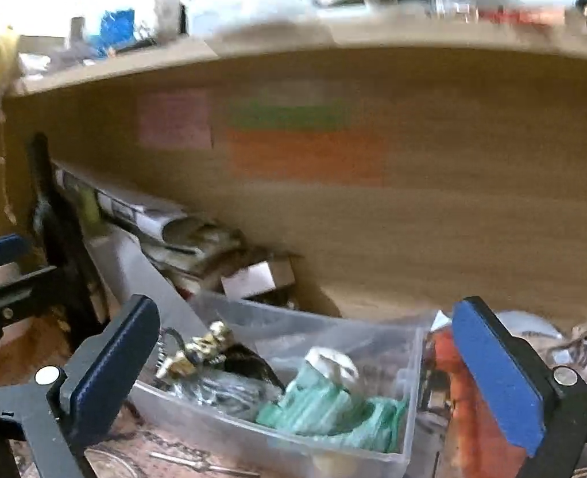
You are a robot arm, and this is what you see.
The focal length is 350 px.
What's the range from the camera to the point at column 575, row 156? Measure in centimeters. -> 29.9cm
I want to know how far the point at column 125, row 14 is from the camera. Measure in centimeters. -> 26.0cm
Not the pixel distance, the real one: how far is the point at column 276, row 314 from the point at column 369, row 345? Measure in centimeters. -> 10.8cm
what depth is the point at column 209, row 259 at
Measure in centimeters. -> 42.6cm
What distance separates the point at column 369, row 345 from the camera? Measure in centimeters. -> 37.2cm
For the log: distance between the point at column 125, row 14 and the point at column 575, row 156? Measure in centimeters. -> 50.0cm
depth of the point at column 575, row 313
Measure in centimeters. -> 35.4cm
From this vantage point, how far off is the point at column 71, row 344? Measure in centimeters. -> 38.6cm
